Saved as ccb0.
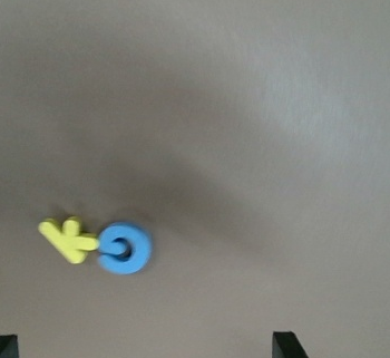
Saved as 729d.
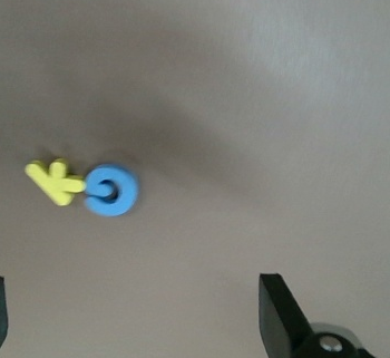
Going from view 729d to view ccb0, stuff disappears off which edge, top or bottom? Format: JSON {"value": "bottom"}
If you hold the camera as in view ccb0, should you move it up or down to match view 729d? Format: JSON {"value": "down"}
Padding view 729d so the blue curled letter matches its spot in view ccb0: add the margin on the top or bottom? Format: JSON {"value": "top"}
